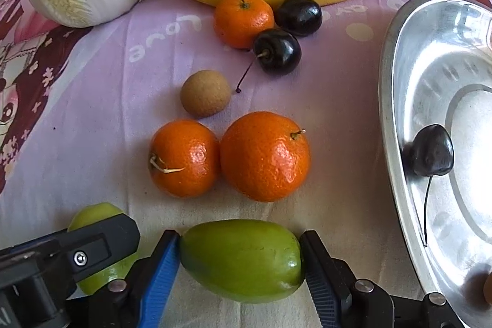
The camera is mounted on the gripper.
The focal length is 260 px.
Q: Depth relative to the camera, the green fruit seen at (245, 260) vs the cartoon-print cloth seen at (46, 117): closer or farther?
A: Closer.
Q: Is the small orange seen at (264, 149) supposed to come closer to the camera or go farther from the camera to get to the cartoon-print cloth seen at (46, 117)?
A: Farther.
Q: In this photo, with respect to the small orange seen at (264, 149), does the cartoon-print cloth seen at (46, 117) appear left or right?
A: Left.
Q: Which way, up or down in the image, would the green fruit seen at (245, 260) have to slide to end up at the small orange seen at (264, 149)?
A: Up.
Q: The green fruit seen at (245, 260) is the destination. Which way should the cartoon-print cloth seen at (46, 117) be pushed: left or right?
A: Right.
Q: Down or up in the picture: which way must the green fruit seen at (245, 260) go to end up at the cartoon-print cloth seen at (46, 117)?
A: Up.
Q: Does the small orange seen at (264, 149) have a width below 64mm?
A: Yes.
